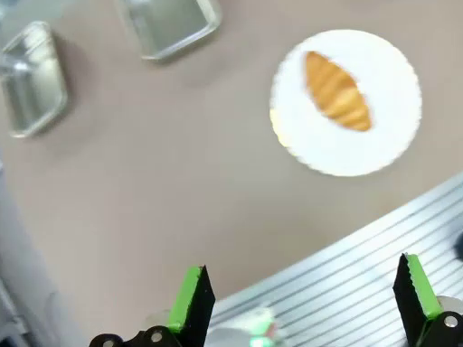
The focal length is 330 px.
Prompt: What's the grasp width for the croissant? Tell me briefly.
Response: About 0.06 m, judging by the image.

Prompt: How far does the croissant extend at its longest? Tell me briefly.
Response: It's 0.13 m long.

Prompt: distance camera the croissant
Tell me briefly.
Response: 0.44 m or so.

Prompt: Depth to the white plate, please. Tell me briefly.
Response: Depth: 0.48 m.

